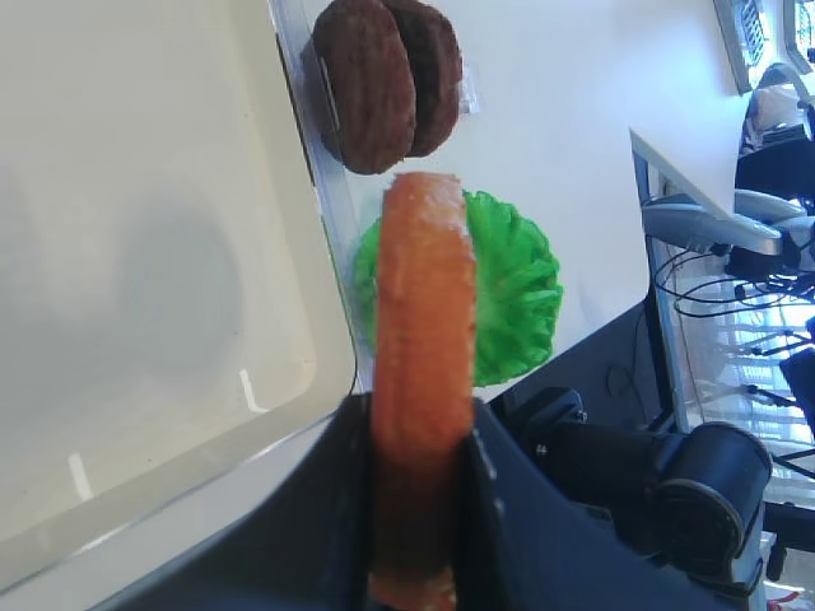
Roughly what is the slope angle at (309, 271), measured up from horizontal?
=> 69 degrees
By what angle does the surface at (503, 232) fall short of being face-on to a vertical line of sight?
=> 82 degrees
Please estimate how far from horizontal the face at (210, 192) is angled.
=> 2 degrees
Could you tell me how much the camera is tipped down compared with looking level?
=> 45 degrees
